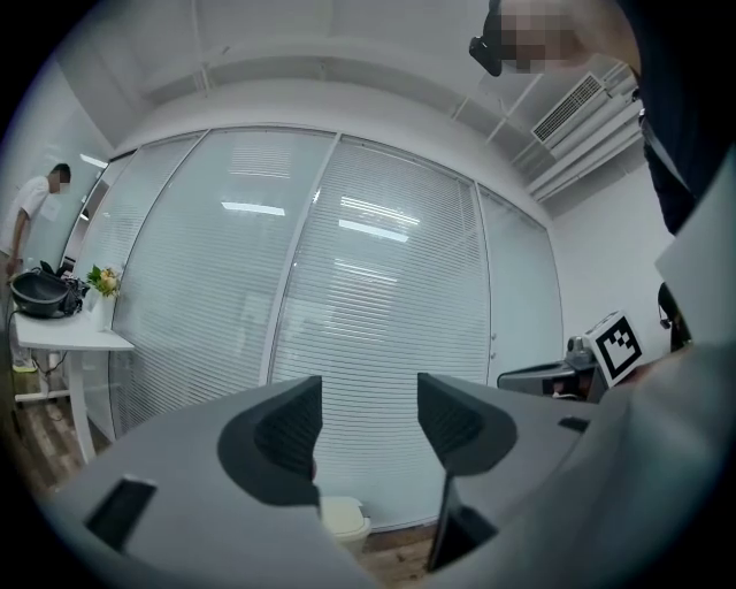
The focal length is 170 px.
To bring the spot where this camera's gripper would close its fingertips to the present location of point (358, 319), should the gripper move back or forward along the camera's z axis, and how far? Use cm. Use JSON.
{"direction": "forward", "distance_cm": 53.7}

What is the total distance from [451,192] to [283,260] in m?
1.012

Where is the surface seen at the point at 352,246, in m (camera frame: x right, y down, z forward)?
(-0.063, -0.195, 0.695)

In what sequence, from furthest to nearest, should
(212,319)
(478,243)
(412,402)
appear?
1. (478,243)
2. (412,402)
3. (212,319)

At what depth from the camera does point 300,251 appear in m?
0.642

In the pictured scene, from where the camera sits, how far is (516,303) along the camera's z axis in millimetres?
883

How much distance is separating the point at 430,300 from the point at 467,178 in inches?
37.55

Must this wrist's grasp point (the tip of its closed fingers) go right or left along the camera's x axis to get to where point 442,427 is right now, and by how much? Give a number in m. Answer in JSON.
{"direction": "right", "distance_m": 0.028}

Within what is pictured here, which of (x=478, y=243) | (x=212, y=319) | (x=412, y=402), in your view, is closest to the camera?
(x=212, y=319)

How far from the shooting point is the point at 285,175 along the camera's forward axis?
2.239 ft

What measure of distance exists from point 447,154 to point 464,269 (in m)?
0.907

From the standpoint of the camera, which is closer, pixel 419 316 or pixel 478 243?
pixel 419 316

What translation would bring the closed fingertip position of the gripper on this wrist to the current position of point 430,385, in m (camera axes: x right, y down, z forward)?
(0.023, -0.008, -0.032)

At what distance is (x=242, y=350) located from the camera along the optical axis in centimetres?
52.0

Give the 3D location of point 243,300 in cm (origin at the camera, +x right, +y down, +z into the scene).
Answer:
(-45.2, 2.4, 55.3)

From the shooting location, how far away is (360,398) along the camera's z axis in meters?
0.593

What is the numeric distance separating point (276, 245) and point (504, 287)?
1196 mm

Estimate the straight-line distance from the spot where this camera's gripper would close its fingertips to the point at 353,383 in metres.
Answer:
0.565

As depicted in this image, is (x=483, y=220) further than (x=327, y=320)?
Yes

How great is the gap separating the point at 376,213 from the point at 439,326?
58.1 cm

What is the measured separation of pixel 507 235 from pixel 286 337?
1.442 metres

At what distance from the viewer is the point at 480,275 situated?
837 millimetres

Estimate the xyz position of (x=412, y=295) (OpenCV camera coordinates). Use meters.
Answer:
(0.187, 0.004, 0.717)

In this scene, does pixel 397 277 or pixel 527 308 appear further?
pixel 527 308

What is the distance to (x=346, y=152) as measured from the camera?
79.2 centimetres

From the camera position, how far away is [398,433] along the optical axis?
597 millimetres

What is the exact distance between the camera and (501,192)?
1.062m
